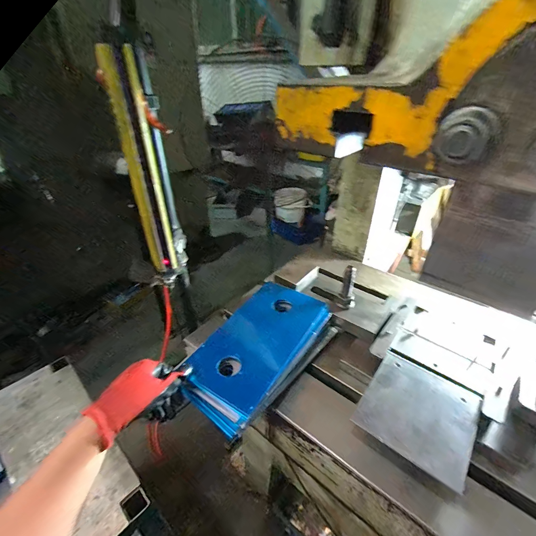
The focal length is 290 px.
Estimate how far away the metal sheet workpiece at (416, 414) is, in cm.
43.3
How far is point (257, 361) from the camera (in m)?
0.518
